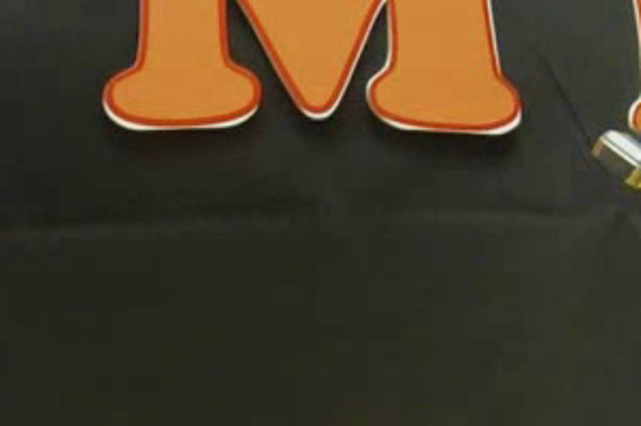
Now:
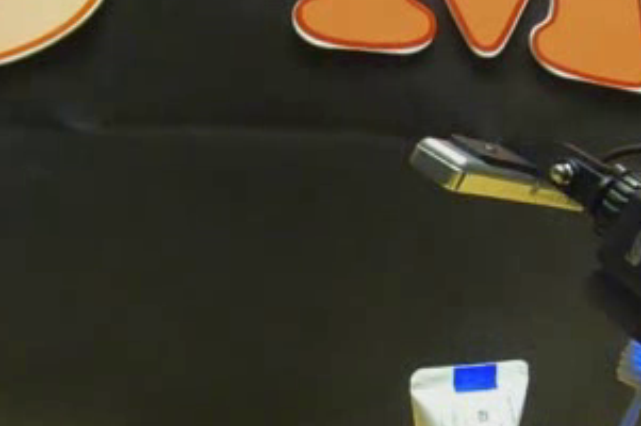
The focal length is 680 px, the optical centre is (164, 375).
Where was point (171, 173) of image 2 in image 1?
out of view
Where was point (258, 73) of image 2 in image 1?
[76, 164]
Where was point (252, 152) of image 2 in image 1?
[76, 244]
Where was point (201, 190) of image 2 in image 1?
[28, 289]
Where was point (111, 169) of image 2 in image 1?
out of view
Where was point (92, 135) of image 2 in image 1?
out of view
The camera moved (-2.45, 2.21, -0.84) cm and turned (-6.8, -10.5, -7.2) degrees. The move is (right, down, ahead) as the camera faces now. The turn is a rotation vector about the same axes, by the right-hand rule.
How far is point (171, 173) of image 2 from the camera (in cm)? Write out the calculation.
Match in image 1: out of view, so can't triangulate
Depth by eye ≈ 50.5 cm
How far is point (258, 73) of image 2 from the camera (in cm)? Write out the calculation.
Match in image 1: (76, 164)
Lens distortion: too large to triangulate
Depth by eye ≈ 47.4 cm
